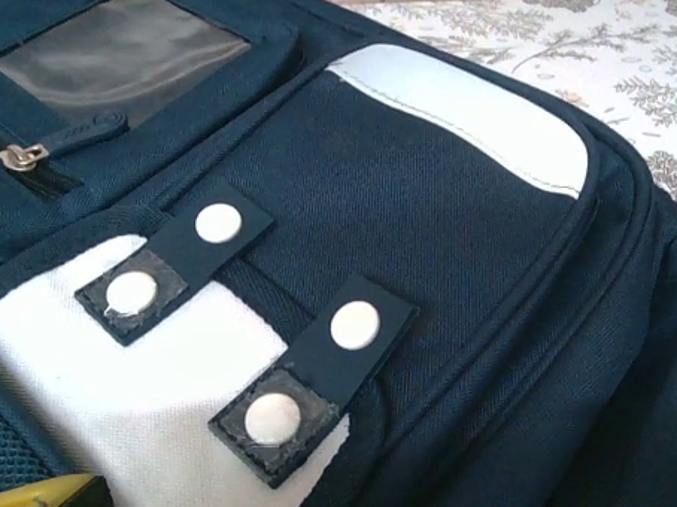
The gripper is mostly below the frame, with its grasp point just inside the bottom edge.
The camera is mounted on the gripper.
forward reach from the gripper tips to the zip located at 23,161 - 4.5 inches
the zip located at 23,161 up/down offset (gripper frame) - up: 1.1 inches
